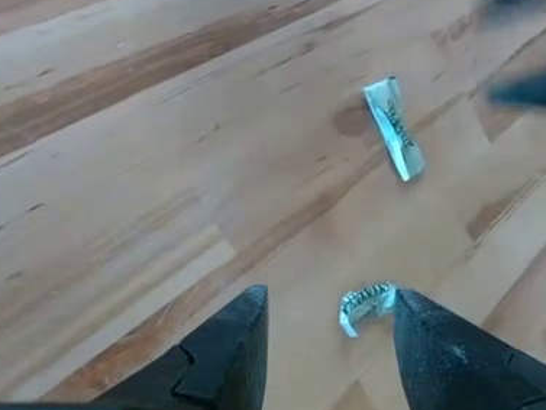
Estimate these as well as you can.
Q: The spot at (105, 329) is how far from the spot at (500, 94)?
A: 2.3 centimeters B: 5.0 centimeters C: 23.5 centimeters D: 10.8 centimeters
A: C: 23.5 centimeters
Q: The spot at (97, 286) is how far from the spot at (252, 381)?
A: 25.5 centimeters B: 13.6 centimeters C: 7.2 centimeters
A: B: 13.6 centimeters
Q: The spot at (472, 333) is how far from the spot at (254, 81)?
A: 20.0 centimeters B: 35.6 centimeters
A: A: 20.0 centimeters
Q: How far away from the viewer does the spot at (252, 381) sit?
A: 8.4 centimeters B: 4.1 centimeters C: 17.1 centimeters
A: A: 8.4 centimeters
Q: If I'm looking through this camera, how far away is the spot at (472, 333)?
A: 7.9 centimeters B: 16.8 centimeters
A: A: 7.9 centimeters
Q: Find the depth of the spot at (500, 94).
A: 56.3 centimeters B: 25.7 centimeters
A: B: 25.7 centimeters
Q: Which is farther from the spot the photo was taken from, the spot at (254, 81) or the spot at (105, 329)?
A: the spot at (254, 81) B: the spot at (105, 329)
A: A: the spot at (254, 81)
